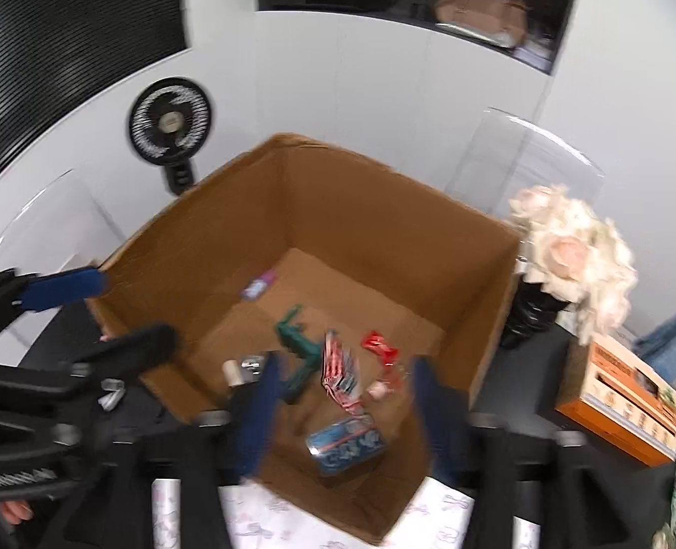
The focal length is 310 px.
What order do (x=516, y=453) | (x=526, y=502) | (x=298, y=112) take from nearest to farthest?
(x=516, y=453), (x=526, y=502), (x=298, y=112)

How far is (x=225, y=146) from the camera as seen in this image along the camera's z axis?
56.83 inches

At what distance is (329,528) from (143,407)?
290 mm

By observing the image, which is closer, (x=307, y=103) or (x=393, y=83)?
(x=393, y=83)

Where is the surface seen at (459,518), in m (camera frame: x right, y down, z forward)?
(0.153, 0.310, 0.274)

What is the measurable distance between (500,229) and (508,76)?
0.867m

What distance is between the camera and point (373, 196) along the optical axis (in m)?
0.318

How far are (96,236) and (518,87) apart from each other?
1.567 metres

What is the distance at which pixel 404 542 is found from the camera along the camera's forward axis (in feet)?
0.852

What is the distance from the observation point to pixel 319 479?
29.8cm

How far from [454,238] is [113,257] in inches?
12.70

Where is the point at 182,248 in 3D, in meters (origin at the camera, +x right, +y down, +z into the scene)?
(-0.163, -0.028, 0.294)

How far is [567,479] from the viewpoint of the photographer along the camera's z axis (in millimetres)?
49

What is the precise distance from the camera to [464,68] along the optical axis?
797 mm

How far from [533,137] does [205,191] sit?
103.0 centimetres

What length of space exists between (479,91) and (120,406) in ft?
4.070

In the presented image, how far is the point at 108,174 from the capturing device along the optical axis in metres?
0.932

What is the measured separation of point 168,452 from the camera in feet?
0.210

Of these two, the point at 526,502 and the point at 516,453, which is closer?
the point at 516,453

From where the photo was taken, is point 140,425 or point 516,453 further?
point 140,425

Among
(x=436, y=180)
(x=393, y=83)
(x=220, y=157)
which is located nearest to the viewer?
(x=393, y=83)

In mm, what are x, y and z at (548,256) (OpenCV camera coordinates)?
(216, -20, 262)

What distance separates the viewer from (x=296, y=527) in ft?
0.889
